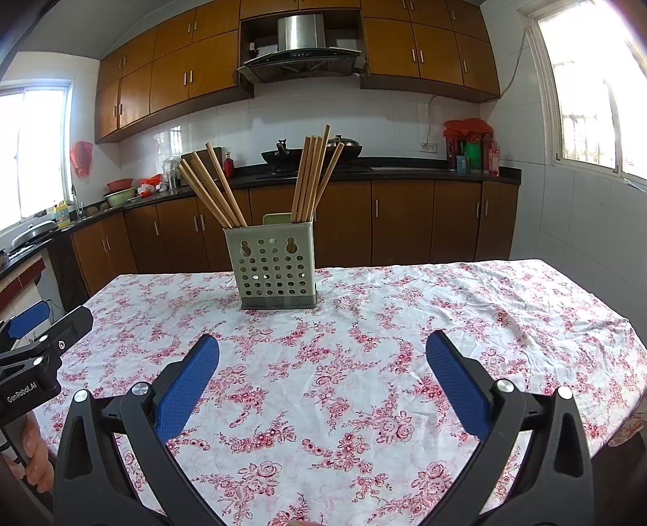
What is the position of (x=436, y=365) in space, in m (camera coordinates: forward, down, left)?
(0.097, 0.046, -0.051)

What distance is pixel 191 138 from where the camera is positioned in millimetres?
1744

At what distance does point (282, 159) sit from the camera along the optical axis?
4.841 feet

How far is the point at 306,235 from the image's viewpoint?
33.5cm

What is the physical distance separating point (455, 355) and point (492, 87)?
7.050 ft

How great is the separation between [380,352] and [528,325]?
0.810 ft

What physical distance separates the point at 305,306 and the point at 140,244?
1800 mm

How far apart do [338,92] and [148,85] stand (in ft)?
5.099

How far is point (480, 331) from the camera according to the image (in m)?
0.289

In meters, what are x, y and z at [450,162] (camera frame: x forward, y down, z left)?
(1.695, -0.801, -1.016)

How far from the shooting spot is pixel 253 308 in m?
0.383

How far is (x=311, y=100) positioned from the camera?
1.643m

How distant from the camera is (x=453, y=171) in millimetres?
1563

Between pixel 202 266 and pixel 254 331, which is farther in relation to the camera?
pixel 202 266

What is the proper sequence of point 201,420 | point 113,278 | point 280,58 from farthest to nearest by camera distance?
point 113,278
point 280,58
point 201,420

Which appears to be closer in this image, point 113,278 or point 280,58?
point 280,58

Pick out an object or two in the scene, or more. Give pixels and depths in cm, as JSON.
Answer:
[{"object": "pale green perforated utensil holder", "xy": [276, 267], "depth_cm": 35.7}]

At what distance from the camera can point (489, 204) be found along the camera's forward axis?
137.4 centimetres
